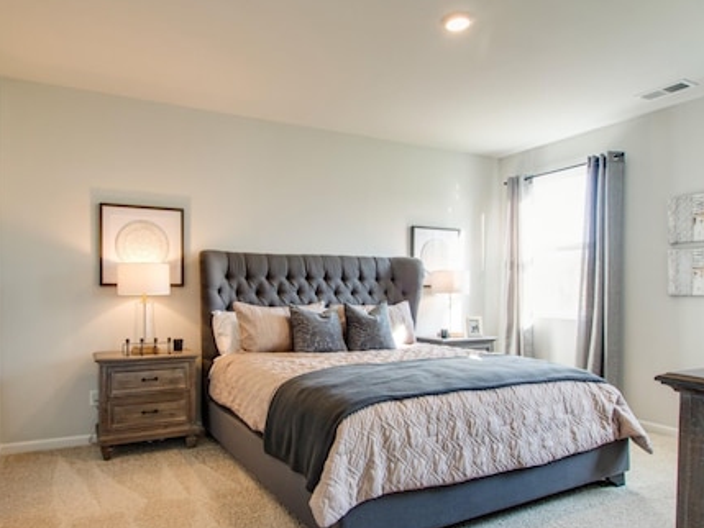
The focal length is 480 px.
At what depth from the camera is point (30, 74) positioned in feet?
10.9

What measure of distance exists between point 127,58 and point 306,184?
73.3 inches

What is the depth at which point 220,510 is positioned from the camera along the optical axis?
2.47 meters

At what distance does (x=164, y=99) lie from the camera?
3.82 m

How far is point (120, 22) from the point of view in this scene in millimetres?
2714

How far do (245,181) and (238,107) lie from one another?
606mm

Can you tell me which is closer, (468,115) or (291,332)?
(291,332)

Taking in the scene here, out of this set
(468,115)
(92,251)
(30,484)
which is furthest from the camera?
(468,115)

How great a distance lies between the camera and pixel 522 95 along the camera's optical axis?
13.0 feet

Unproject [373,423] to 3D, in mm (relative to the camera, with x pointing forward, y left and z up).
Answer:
(2084, -88, -700)

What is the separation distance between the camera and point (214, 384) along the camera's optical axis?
138 inches

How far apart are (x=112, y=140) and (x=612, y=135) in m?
4.31

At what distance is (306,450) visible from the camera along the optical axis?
84.5 inches

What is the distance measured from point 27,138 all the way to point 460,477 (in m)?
3.62

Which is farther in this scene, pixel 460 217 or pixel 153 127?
pixel 460 217

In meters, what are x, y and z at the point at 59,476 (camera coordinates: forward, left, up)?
(2.85, 1.85, -1.35)

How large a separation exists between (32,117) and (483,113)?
11.7ft

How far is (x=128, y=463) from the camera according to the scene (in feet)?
10.2

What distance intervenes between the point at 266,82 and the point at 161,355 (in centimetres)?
213

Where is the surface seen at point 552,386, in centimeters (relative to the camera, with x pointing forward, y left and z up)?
(275, -110, -68)

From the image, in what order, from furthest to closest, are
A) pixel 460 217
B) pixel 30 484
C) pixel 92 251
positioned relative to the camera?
pixel 460 217, pixel 92 251, pixel 30 484

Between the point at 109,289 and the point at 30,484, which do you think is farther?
the point at 109,289

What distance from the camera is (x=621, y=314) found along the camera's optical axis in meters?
4.46
